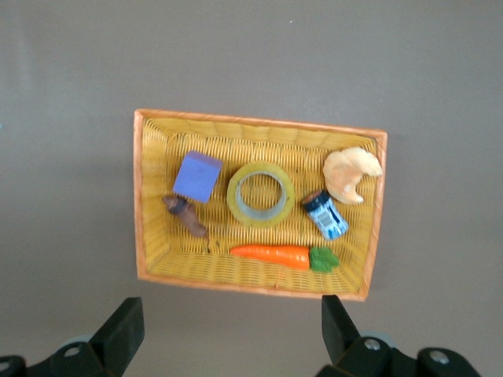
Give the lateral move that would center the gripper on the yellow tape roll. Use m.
Right: 0.009 m.
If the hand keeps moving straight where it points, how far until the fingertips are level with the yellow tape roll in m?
~0.353 m.
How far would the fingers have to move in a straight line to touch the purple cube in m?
~0.331 m.
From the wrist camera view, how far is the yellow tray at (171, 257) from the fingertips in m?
~0.410 m.
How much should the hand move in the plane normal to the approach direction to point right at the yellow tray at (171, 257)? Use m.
Left: 0.132 m; down: 0.105 m.
